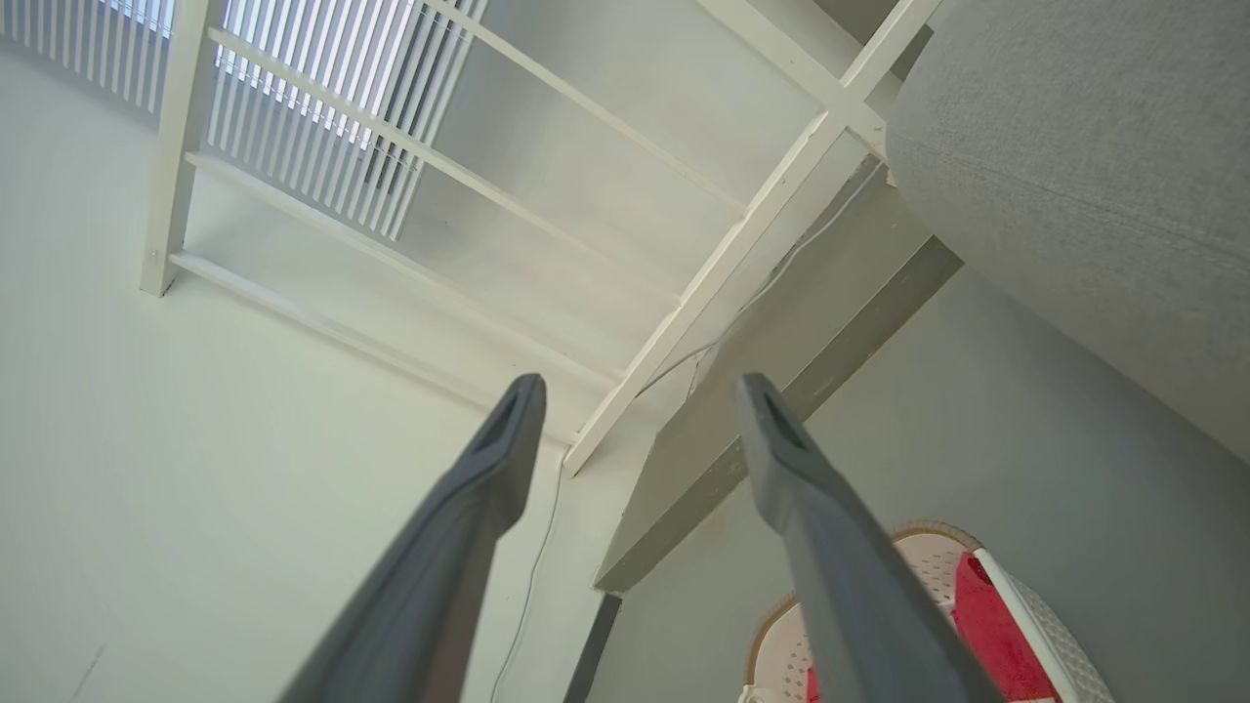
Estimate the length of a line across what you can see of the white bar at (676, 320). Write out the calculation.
Real size ≈ 81.6 cm
Edge pixels: (565, 465), (833, 117)
Size in pixels = √((833 - 565)² + (465 - 117)²) = 439 px
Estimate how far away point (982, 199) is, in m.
0.304
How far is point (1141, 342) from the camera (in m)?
0.227
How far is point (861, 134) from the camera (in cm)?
71.1
